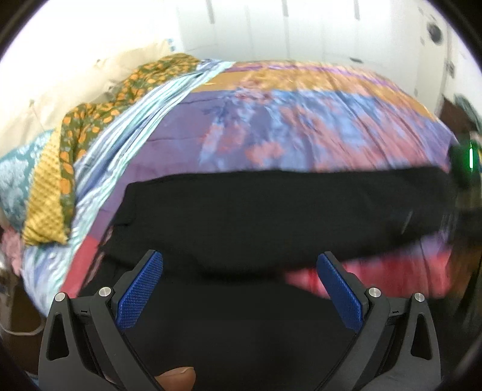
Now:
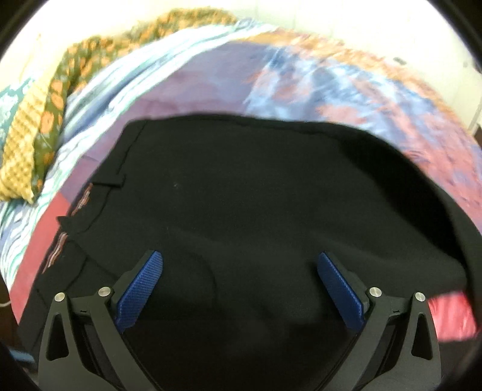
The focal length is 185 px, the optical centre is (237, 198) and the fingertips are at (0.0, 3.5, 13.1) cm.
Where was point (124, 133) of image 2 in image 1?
[126, 192]
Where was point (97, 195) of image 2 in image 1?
[118, 233]
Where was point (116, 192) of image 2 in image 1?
[129, 229]
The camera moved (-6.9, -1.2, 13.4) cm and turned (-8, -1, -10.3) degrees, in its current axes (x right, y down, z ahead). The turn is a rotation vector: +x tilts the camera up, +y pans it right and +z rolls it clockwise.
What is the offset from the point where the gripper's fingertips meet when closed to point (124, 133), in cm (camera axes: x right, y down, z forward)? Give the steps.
In image 1: (126, 192)
Lens distortion: too large to triangulate
Estimated depth ~ 19.8 cm
Right of the camera ~ -14.8 cm
Down from the camera ~ -8.4 cm
Offset = (right, down, depth) - fingertips = (-14.8, -8.4, 19.8) - (0.0, 3.5, 13.1) = (-14.8, -11.9, 6.7) cm
Would the fingertips close on that exact spot? no
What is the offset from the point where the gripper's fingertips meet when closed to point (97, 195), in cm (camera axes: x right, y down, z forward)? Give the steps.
In image 1: (118, 233)
Lens distortion: too large to triangulate
Estimated depth ~ 14.4 cm
Right of the camera ~ -13.8 cm
Down from the camera ~ -0.3 cm
Offset = (right, down, depth) - fingertips = (-13.8, -0.3, 14.4) - (0.0, 3.5, 13.1) = (-13.8, -3.8, 1.3) cm
Would the fingertips close on that exact spot? no
